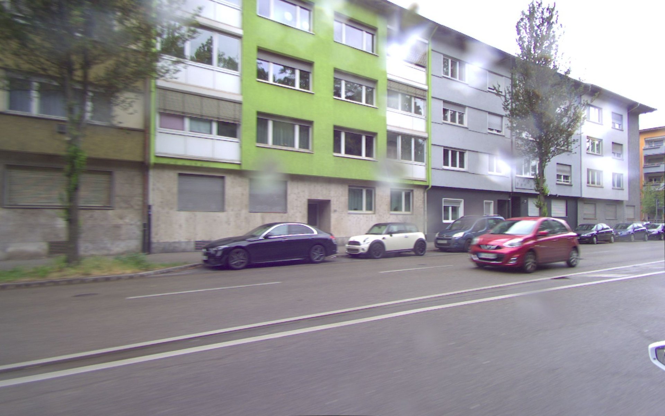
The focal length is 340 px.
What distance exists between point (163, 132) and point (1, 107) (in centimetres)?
467

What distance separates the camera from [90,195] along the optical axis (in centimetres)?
1251

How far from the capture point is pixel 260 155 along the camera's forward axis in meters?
15.4

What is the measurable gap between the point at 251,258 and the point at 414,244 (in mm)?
7415

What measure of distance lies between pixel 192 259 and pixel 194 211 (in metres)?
2.59

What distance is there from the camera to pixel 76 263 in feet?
29.9

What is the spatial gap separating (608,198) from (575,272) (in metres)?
33.3

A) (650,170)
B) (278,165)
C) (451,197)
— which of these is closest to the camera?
(278,165)

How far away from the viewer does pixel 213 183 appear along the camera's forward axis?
1481 cm

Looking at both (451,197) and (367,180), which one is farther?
(451,197)

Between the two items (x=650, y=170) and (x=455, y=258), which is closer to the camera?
(x=455, y=258)

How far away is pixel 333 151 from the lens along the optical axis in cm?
1817

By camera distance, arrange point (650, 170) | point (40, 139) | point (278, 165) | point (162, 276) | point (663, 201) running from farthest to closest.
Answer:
point (650, 170) → point (663, 201) → point (278, 165) → point (40, 139) → point (162, 276)

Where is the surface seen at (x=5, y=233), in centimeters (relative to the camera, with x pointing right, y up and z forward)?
(-1078, -73, 1116)

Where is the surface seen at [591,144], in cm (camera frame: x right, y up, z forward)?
(2453, 606, 3270)

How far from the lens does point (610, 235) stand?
24.9 m

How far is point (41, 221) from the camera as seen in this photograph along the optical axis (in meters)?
11.6

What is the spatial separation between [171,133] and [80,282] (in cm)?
700

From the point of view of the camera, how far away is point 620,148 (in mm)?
35369

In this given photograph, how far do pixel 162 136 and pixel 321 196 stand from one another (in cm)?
768

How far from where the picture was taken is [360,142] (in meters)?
18.8

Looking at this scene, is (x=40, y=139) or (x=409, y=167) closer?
(x=40, y=139)

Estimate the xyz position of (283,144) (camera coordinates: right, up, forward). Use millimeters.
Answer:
(-2494, 3053, 16467)
